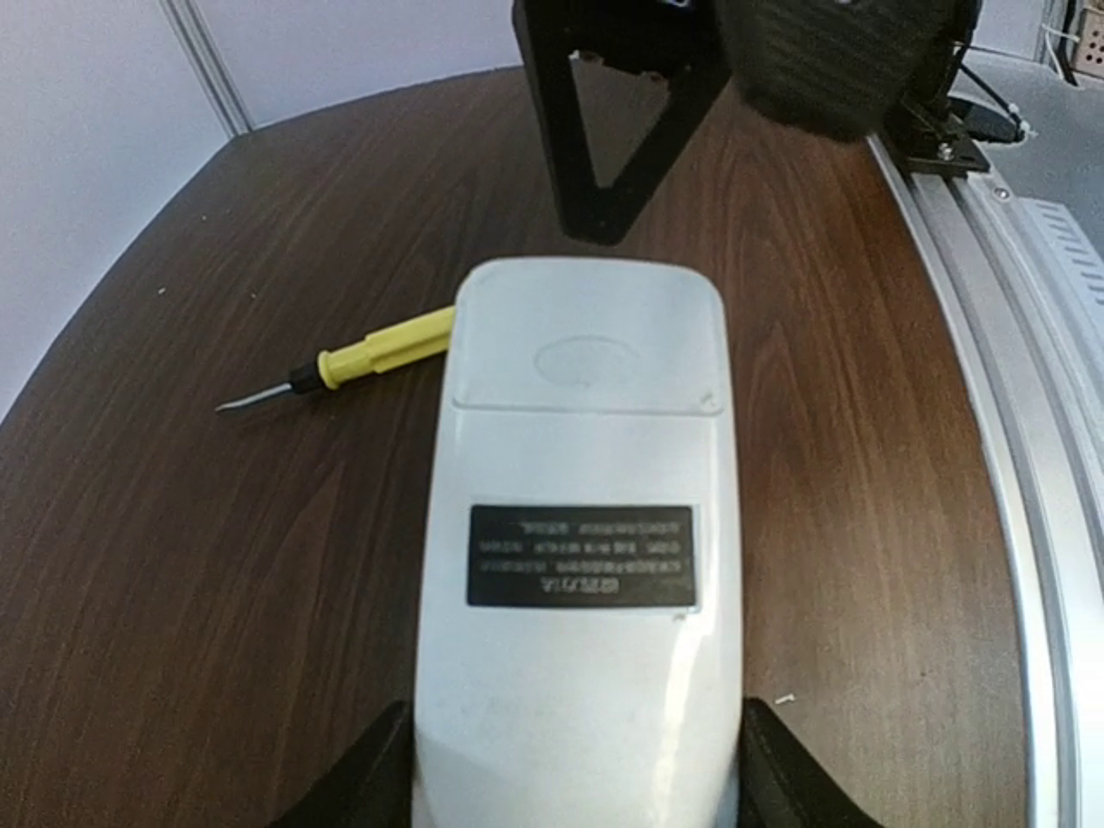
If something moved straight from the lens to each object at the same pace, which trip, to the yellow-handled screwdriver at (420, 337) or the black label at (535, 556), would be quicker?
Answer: the black label
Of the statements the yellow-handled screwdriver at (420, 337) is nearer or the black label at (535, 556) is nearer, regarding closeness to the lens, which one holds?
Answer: the black label is nearer
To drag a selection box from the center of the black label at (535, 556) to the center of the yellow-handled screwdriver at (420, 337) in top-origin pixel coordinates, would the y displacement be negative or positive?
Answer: negative
